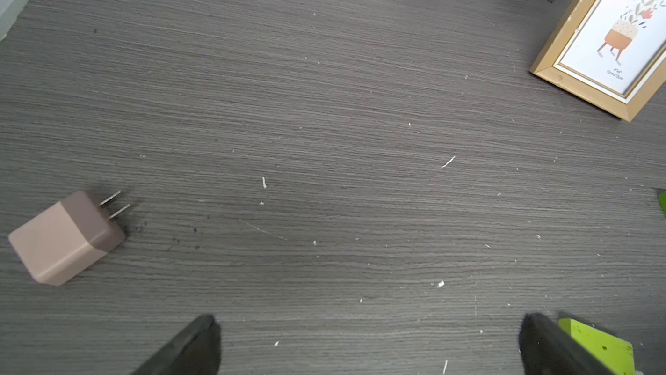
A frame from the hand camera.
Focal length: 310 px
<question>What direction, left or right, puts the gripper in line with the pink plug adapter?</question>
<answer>The answer is left.</answer>
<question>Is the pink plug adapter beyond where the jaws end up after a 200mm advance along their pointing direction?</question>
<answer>no</answer>
